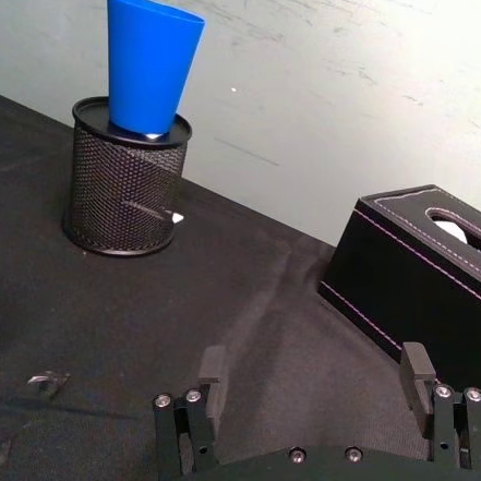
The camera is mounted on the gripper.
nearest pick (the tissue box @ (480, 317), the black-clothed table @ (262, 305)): tissue box
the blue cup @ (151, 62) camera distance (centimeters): 27.1
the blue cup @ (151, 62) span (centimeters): 9.5
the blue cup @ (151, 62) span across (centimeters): 5.1
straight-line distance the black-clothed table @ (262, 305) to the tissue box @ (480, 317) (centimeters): 15.4
